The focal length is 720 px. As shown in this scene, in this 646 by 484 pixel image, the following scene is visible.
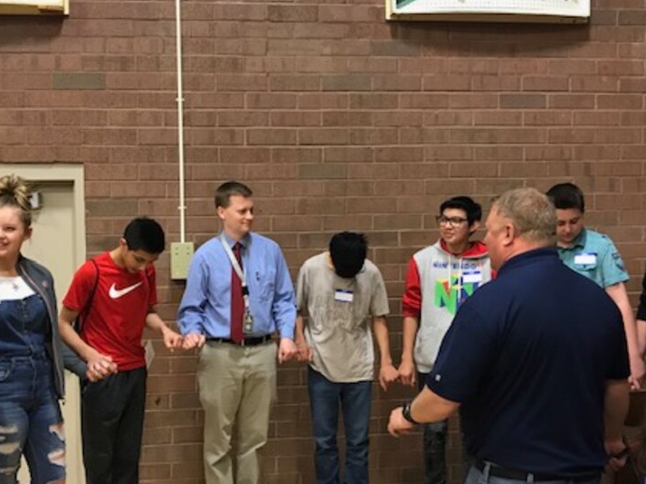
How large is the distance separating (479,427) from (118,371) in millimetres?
1505

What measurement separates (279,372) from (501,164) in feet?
5.34

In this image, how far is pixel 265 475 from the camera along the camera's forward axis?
12.3 ft

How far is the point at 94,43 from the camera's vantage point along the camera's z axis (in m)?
3.56

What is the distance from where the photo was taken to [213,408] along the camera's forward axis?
3.20m

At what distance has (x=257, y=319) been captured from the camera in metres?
3.22

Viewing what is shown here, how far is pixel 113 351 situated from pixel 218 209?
2.69 feet

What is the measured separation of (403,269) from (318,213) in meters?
0.54

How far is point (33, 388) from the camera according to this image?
244cm

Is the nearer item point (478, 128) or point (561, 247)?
point (561, 247)

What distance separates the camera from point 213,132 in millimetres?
3666

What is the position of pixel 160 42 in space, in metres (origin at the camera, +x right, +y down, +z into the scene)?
(-0.82, -1.01, 3.62)

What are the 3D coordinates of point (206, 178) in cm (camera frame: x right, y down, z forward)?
(-60, -32, 366)

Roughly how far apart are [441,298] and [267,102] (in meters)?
1.34

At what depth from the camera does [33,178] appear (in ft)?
11.6

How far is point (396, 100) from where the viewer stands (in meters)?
3.83

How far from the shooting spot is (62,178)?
3.55m

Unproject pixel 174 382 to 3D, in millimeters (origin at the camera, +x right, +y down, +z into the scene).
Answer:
(-767, 723, 3630)

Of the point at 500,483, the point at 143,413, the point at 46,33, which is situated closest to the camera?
the point at 500,483

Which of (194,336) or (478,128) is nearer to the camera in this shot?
(194,336)

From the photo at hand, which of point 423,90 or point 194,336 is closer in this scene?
point 194,336

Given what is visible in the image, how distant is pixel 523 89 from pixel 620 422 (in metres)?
2.34

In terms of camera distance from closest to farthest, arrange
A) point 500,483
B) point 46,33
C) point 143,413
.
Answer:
point 500,483, point 143,413, point 46,33
